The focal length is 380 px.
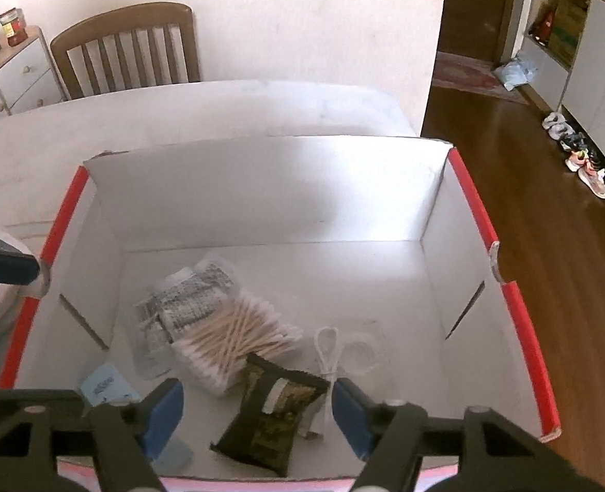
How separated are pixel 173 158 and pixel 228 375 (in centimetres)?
16.0

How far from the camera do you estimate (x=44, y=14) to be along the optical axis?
0.787 m

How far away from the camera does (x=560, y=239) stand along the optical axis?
1.207 m

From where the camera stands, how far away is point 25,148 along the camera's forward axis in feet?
1.427

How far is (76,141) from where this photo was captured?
0.442 meters

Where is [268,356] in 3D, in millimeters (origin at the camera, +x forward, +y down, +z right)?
(244, 72, -22)

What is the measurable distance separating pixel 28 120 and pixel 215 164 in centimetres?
44.6

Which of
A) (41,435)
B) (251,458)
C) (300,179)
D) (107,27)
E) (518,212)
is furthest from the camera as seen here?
(518,212)

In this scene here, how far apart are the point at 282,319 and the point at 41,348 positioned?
0.164m

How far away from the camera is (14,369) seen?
151mm

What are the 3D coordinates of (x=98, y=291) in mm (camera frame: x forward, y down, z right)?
(257, 31, -150)

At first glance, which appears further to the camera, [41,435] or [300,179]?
[300,179]

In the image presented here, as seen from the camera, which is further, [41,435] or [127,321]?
[127,321]

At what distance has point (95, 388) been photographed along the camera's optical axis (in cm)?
21.0

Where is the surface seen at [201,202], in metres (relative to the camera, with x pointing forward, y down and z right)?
(0.295, -0.035, -0.078)

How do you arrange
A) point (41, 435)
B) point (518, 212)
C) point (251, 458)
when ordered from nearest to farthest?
point (41, 435) → point (251, 458) → point (518, 212)

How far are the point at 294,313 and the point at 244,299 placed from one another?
0.043 metres

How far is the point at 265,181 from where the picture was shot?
0.286 metres

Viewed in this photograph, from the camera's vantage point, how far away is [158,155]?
265mm

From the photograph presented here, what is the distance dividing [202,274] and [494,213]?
1229 mm

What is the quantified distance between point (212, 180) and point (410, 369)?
7.85 inches

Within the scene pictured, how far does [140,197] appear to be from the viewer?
0.285 meters

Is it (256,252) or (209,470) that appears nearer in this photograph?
(209,470)
